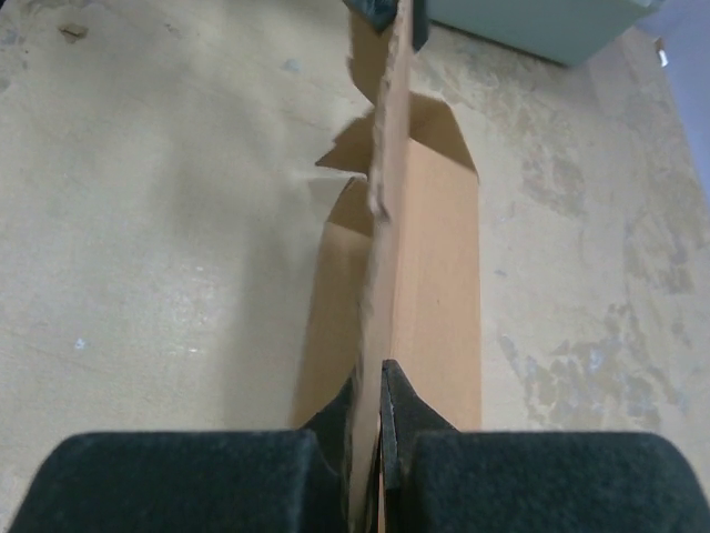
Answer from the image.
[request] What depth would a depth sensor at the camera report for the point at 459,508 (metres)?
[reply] Maybe 0.031 m.
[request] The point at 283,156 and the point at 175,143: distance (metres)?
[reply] About 0.071 m apart.
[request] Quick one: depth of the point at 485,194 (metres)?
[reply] It's roughly 0.414 m from the lens.
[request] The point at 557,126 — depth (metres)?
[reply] It's 0.501 m away.
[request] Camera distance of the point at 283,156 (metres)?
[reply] It's 0.347 m away.
